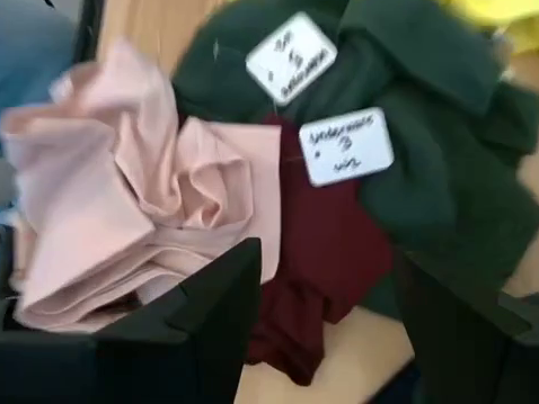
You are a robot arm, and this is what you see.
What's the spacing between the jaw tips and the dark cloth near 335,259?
Something like 0.108 m.
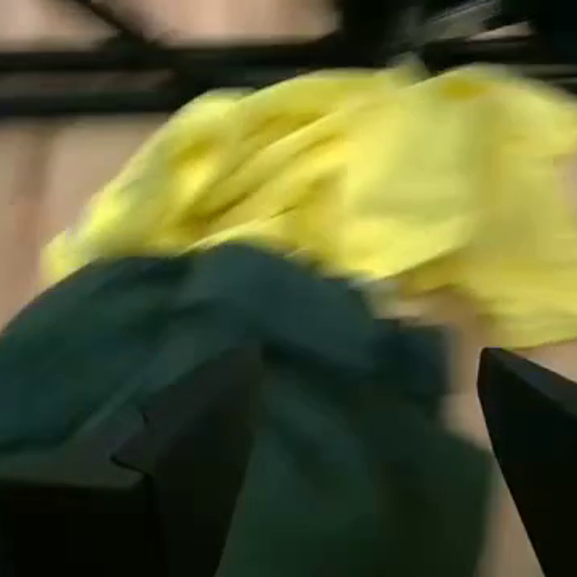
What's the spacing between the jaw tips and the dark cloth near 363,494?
Something like 0.166 m.
